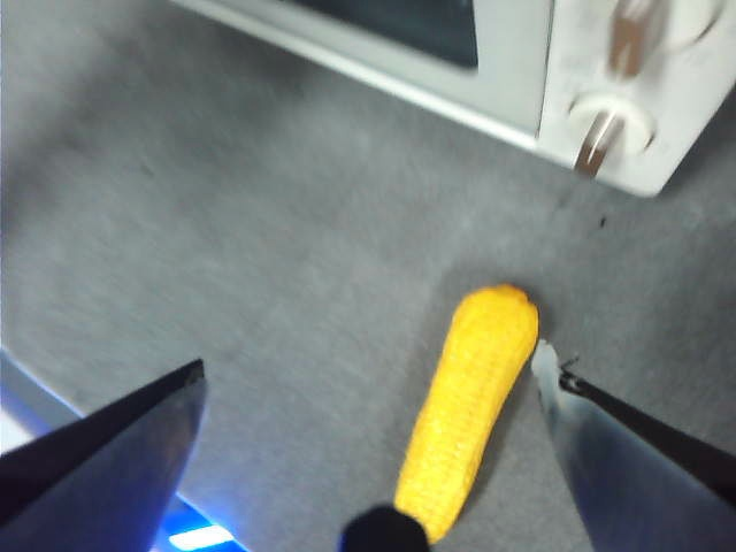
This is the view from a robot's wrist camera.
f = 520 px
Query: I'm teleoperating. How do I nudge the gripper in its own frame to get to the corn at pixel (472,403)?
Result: 49 millimeters right, 85 millimeters down and 108 millimeters forward
